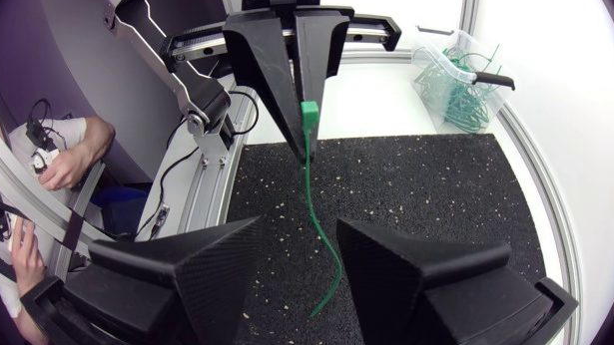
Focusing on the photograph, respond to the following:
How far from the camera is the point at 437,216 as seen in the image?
32.2 centimetres

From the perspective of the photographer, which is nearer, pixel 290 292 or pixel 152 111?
pixel 290 292

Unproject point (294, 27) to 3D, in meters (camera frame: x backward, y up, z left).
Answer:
(-0.109, 0.082, 0.007)

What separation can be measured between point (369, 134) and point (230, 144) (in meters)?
0.289

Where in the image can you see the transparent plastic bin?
(453, 75)

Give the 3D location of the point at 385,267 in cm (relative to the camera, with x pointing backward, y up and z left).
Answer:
(-6.4, -3.0, -2.5)

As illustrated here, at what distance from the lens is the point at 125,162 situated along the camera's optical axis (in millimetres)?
1140

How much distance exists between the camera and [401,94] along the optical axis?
0.538 m

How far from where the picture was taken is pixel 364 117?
0.495 metres

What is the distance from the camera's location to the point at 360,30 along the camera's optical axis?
0.421 feet

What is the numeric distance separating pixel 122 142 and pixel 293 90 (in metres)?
1.466

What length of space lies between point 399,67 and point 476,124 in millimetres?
336

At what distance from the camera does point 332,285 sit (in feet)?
0.939

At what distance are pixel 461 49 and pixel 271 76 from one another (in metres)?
0.633

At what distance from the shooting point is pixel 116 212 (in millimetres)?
585

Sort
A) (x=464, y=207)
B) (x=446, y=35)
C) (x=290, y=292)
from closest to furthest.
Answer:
(x=290, y=292) < (x=464, y=207) < (x=446, y=35)

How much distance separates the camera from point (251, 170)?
0.426 m

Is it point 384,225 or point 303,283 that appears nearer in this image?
point 303,283
